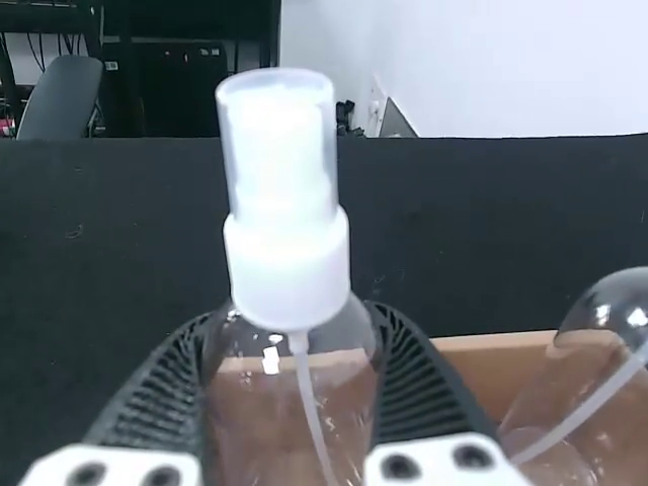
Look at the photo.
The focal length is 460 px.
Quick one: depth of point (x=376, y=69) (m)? approximately 1.271 m
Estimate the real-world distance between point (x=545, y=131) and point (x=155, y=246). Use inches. approximately 23.7 in
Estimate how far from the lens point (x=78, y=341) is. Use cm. approximately 19.7 cm
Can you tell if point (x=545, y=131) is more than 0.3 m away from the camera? yes
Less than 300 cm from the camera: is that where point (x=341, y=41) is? yes
